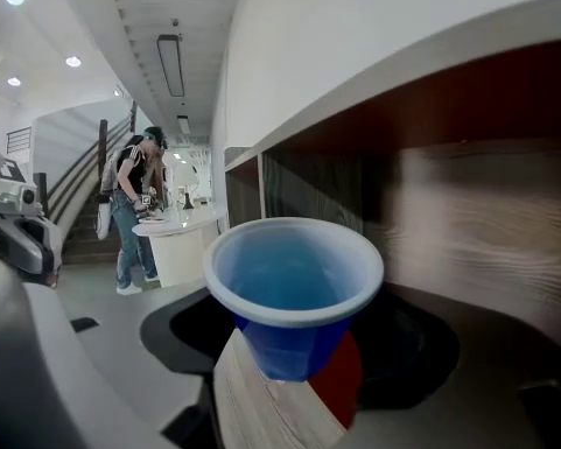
Q1. nearer the camera? pixel column 401, row 194 or pixel column 270, row 226
A1. Pixel column 270, row 226

Q2. Range to pixel column 173, row 83?
A2. Approximately 1619 millimeters

Q3. Depth check: is pixel column 222, row 131 in front of pixel column 329, row 70 from the camera's point of view?
A3. No

Q4. Does pixel column 388, row 279 lie beyond 100 millimeters of the camera?
A4. Yes

Q5. Give the depth of pixel column 440, row 224 relative to the camera.
A5. Approximately 126 millimeters

Q6. In three-dimensional space, how far apart are pixel column 388, row 279 and pixel column 270, row 226?
A6. Approximately 180 millimeters

